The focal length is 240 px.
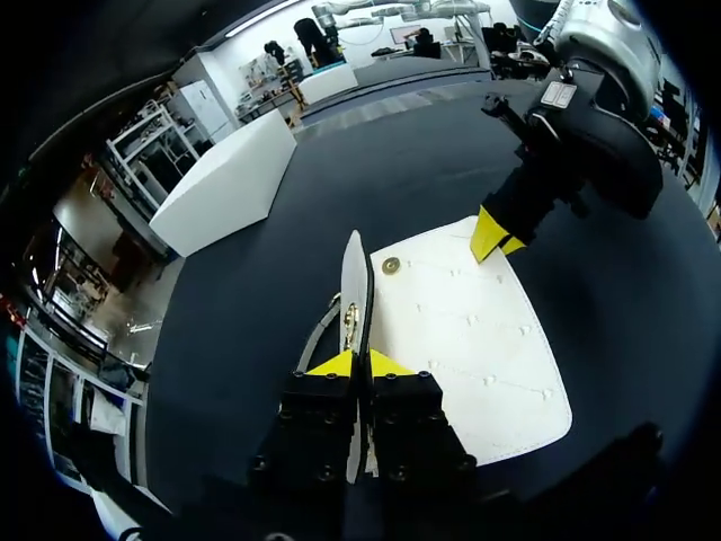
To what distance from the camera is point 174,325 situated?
37.3 cm

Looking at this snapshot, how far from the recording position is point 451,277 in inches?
7.31

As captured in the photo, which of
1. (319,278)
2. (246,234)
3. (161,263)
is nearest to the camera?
(319,278)

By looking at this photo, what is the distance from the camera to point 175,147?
2.598 m

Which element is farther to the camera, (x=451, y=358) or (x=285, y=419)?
(x=451, y=358)

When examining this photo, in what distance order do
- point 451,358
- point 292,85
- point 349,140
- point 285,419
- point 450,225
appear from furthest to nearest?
point 292,85, point 349,140, point 450,225, point 451,358, point 285,419

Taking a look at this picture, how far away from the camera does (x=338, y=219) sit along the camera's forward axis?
36.9 cm

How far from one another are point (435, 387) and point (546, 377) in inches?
4.06

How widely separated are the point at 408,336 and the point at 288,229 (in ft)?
0.998

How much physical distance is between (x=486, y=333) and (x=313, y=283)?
0.723ft

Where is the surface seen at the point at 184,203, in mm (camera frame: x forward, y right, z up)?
(397, -378, 141)

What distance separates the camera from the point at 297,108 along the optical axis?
4.357 m

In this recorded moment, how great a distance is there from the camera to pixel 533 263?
21.7cm

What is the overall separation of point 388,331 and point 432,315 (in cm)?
3.7

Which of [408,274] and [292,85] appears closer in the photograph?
[408,274]

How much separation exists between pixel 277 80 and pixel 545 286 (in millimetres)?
6134

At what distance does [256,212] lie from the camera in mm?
443

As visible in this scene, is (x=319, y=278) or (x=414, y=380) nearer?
(x=414, y=380)

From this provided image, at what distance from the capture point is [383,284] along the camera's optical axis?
8.28 inches

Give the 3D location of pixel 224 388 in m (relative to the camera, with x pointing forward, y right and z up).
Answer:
(0.253, -0.181, -0.160)

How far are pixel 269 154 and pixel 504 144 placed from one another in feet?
1.712

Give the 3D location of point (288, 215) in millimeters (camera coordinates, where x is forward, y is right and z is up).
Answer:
(428, -134, 100)

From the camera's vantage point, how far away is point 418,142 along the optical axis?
1.448ft
